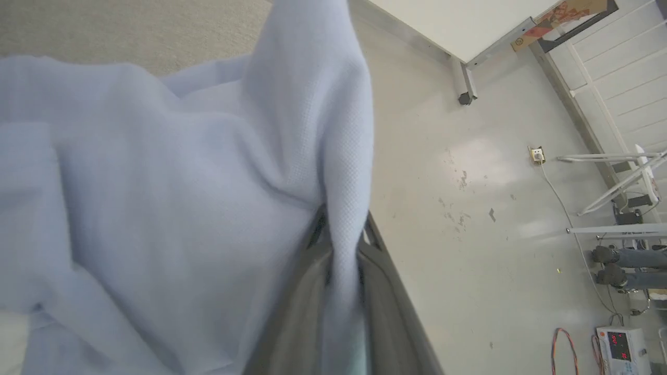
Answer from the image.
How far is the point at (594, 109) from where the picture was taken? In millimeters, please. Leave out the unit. 1806
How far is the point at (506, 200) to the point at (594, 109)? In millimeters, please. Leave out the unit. 1540
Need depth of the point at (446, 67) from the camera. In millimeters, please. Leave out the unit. 1160
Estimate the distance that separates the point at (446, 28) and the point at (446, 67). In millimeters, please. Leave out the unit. 261
